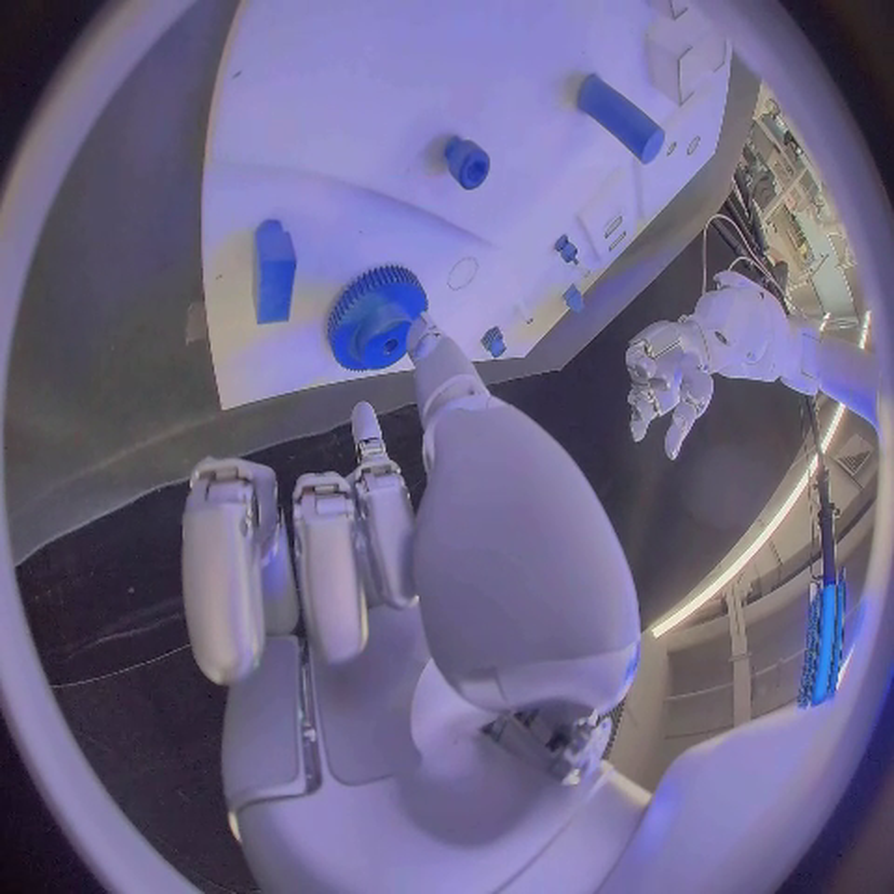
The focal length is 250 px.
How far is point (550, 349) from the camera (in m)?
0.46
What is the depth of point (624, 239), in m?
0.21
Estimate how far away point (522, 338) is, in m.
0.32
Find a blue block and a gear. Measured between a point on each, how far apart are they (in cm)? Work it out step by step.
Blue block: pixel (274, 270), depth ≈ 6.2 cm
Gear: pixel (379, 315), depth ≈ 12.2 cm
Gap across the image ≈ 2.3 cm
Depth gap = 12.2 - 6.2 = 6.0 cm
Total distance = √(gap across the image² + depth gap²) = √(2.3² + 6.0²) = 6.4 cm
